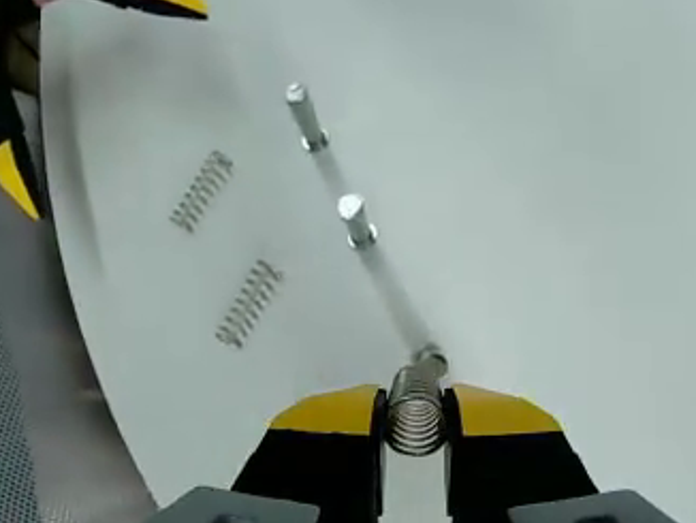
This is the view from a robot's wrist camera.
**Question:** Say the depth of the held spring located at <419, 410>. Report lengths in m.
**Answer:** 0.115 m, roughly.

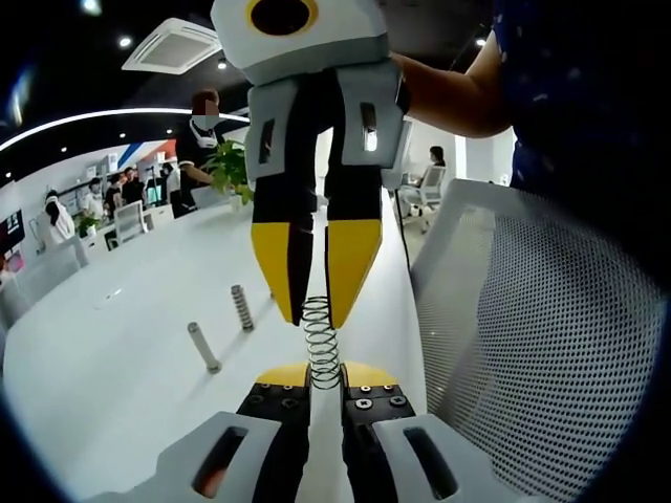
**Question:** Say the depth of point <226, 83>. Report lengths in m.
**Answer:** 2.864 m, roughly.

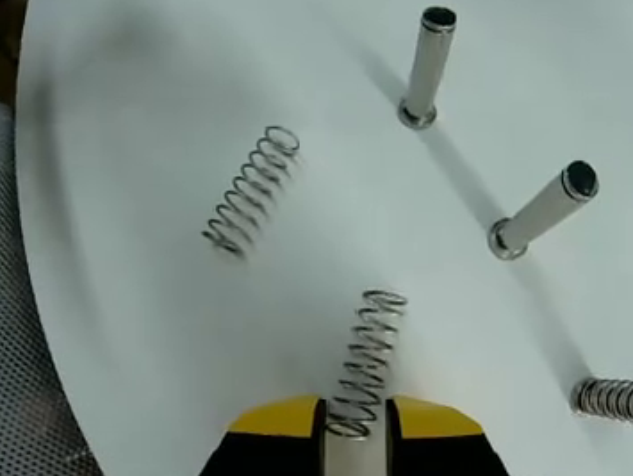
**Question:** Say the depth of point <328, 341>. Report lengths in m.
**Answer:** 0.130 m, roughly.

